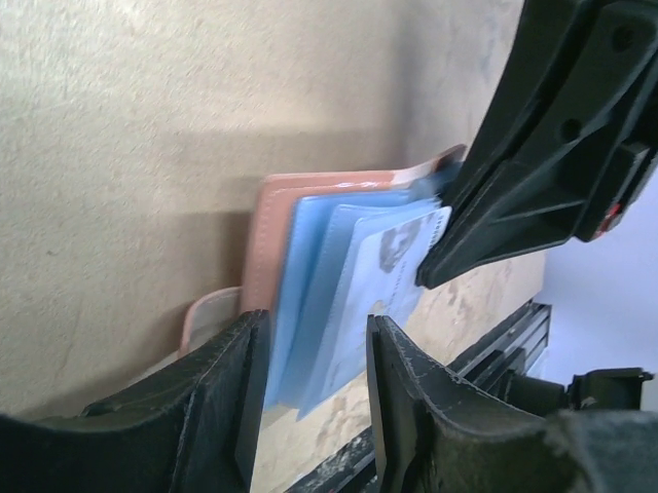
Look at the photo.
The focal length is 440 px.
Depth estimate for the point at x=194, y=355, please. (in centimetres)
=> 10.1 centimetres.
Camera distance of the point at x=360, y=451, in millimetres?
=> 261 millimetres.
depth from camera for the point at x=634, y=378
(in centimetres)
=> 40.3 centimetres.
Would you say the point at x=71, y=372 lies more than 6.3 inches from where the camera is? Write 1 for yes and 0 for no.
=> 0
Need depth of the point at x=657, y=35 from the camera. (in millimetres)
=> 142 millimetres.
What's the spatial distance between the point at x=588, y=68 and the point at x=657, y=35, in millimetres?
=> 21 millimetres.
